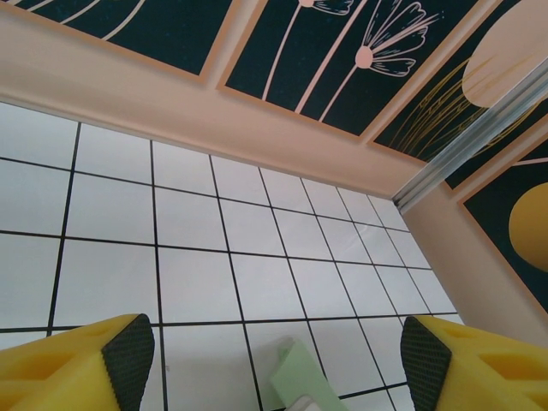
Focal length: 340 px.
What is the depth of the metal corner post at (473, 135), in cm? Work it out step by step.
Physical size: about 5.9 cm
Opposite edges: (467, 127), (484, 147)
Size in pixels = sqrt((484 - 467)^2 + (147 - 127)^2) = 26 px
Distance = focal length * physical size / size in pixels = 340 * 5.9 / 26 = 77.2 cm
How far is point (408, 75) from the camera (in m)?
0.61
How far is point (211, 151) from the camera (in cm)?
59.3
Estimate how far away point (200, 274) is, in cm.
42.1
